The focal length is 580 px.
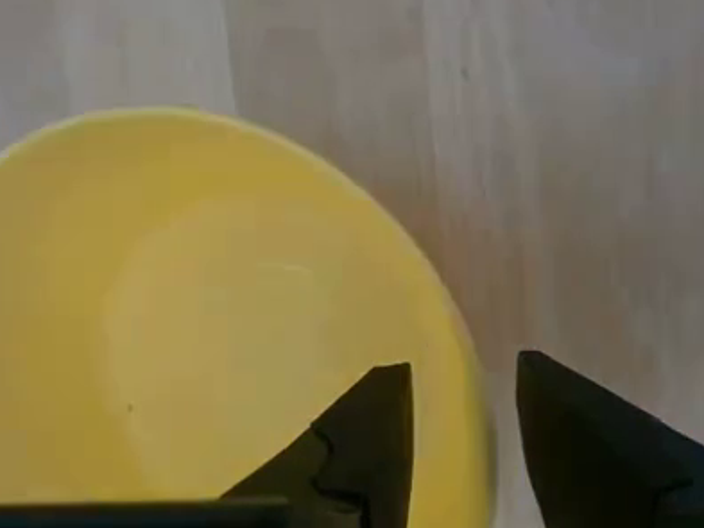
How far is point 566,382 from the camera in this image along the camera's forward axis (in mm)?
87

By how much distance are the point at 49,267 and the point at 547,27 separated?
0.117 metres

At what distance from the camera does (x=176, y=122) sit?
4.21 inches

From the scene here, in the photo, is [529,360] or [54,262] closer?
[529,360]

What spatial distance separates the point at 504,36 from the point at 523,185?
0.032 meters

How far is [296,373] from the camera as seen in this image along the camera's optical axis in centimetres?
14.0

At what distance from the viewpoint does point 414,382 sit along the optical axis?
13.2 centimetres

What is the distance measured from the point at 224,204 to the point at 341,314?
0.121 feet

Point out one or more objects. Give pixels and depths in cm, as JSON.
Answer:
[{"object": "yellow mini bowl", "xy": [149, 337], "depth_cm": 14.8}]

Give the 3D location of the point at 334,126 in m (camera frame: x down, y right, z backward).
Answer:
(-0.031, -0.004, -0.134)

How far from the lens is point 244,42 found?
5.42 inches

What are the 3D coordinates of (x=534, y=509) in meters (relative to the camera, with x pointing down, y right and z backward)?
(0.057, 0.043, -0.131)

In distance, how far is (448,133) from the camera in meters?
0.127

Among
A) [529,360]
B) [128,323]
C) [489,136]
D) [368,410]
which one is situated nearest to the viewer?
[368,410]

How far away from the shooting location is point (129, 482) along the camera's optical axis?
0.489ft

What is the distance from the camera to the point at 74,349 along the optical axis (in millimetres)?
142

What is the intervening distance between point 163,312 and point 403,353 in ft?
0.197

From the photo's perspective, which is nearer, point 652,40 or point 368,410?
point 368,410
